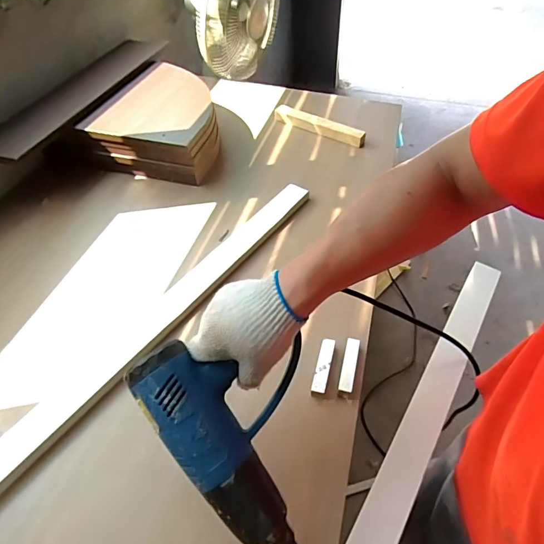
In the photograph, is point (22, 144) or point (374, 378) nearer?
point (22, 144)

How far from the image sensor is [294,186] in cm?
89.8

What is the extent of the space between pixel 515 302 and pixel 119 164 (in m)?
1.702

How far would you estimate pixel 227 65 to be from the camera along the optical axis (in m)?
1.349

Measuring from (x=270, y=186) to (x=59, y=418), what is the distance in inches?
22.85

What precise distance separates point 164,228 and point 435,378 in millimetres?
577

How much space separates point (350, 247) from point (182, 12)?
149.7cm

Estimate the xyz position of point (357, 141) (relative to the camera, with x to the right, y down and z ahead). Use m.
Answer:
(0.221, -0.336, 1.034)

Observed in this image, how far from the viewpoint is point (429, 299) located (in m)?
1.694

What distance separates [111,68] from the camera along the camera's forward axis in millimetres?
1182

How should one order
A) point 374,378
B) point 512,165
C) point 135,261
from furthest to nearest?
point 374,378, point 135,261, point 512,165

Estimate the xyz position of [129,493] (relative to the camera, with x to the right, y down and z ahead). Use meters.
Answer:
(-0.163, 0.255, 0.505)

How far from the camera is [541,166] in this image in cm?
28.4

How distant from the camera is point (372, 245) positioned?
0.409 meters

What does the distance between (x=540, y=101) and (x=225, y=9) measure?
46.32 inches

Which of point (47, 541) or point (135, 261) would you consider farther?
point (135, 261)

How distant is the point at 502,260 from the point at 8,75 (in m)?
1.799

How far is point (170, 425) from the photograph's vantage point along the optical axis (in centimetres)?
43.1

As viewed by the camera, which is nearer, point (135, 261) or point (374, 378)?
point (135, 261)

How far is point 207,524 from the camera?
507 mm

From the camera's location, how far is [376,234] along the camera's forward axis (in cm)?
40.5

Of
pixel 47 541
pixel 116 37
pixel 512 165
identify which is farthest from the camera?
pixel 116 37

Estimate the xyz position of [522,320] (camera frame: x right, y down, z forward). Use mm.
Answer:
(1020, 197, 1605)
